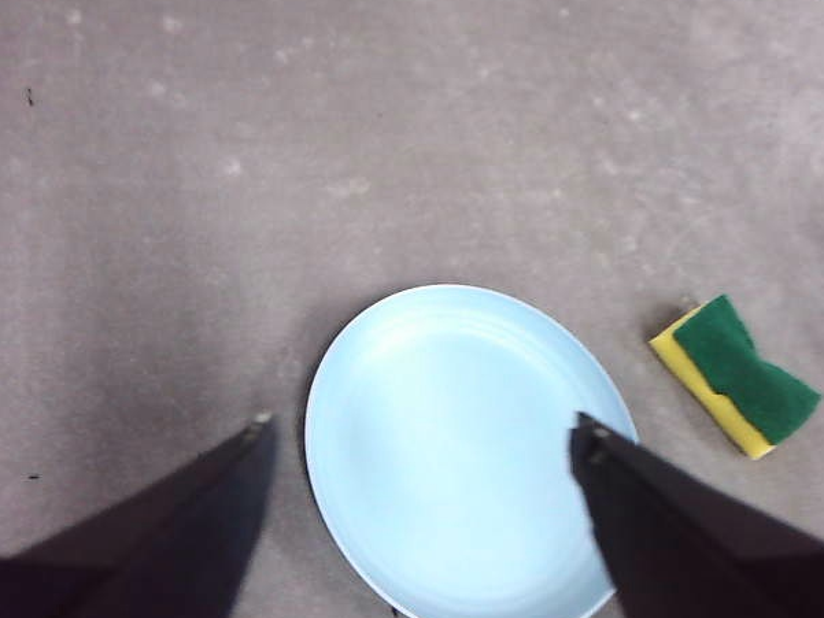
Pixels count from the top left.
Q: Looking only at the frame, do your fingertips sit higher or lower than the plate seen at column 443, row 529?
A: Higher
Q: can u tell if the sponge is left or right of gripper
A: Right
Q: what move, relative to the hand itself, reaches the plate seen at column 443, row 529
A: 0.8 centimetres to the right, 16.0 centimetres down, 17.1 centimetres forward
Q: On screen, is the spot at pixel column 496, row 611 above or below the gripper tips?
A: Below
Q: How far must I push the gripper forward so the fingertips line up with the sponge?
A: Roughly 27.4 centimetres
